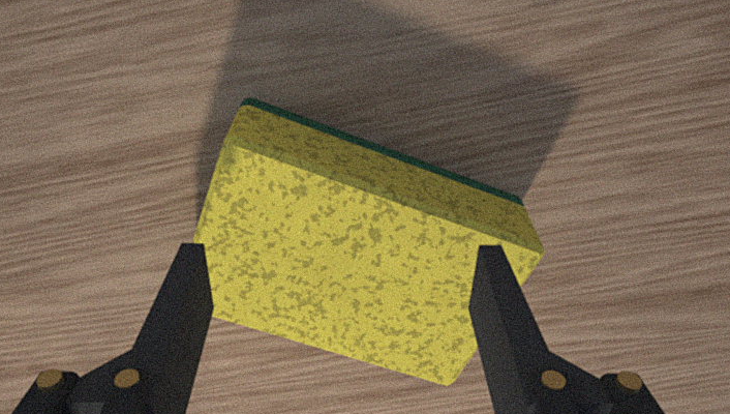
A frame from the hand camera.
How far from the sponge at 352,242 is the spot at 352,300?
roughly 24 millimetres
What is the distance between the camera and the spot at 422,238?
roughly 186 millimetres
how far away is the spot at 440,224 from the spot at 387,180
roughly 21 millimetres
